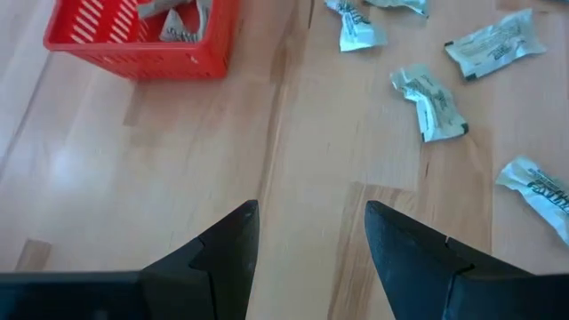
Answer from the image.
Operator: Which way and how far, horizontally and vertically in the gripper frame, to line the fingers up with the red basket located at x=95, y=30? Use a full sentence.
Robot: The in-plane displacement from the gripper axis to the red basket located at x=95, y=30 amounts to 5.9 in left and 3.0 in up.
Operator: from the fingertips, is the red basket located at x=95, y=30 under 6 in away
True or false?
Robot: false
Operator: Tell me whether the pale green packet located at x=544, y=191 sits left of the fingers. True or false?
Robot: false
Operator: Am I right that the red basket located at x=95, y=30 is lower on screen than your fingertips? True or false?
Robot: False.
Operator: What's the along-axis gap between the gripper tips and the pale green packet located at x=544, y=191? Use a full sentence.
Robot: The gripper's remaining advance to be level with the pale green packet located at x=544, y=191 is 1.9 in.
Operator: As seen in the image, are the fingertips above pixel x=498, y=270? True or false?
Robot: True.
